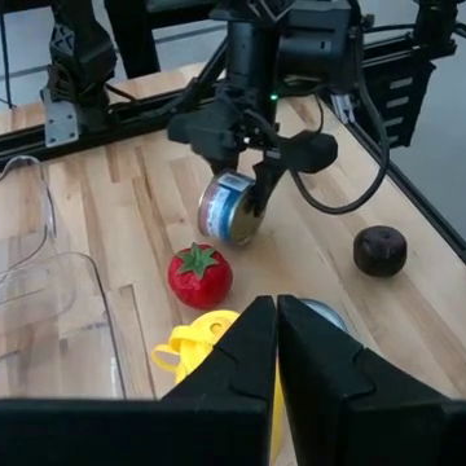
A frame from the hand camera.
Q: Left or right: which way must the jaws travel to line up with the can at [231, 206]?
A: left
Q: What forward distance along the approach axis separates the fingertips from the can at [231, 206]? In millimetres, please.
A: 338
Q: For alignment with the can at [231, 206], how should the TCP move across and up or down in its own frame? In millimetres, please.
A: 19 left / 68 down
